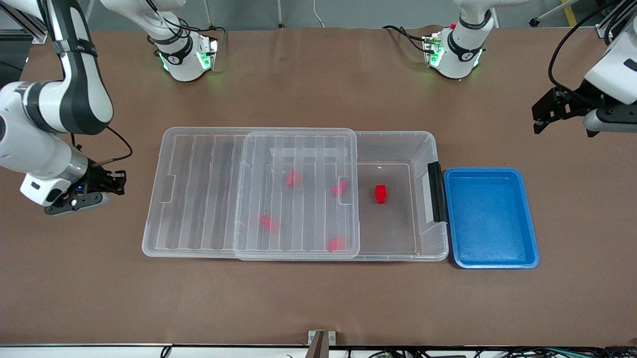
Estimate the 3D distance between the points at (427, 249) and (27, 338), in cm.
124.5
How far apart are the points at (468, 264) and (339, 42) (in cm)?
97.1
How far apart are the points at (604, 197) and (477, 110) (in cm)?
50.3
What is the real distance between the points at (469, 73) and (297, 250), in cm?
97.0
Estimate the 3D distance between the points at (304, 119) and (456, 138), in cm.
56.1
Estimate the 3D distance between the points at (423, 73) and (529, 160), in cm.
50.4
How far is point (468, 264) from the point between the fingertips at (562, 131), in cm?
54.1
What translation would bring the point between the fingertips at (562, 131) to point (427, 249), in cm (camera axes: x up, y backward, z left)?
-31.6, -44.5, 10.1
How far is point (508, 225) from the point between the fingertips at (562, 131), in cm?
55.9
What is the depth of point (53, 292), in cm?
102.0
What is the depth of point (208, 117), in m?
1.245
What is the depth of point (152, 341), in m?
0.974
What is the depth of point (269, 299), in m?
1.012
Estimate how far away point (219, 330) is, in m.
0.981
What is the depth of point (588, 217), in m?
1.081
